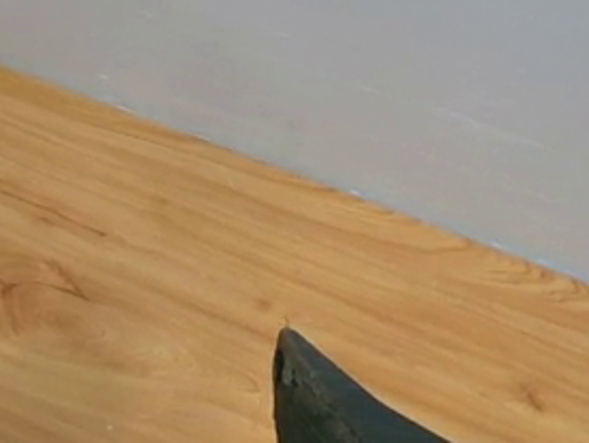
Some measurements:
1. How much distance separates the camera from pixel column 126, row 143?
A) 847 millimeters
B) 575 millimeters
B)
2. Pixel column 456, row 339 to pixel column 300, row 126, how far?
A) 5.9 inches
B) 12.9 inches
A)
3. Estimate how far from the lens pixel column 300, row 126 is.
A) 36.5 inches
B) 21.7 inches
B)
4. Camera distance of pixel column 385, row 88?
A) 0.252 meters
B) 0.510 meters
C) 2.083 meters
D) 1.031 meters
B)
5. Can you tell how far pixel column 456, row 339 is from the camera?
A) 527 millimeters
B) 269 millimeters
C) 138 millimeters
A)
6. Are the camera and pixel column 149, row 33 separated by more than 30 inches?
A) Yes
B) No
B)
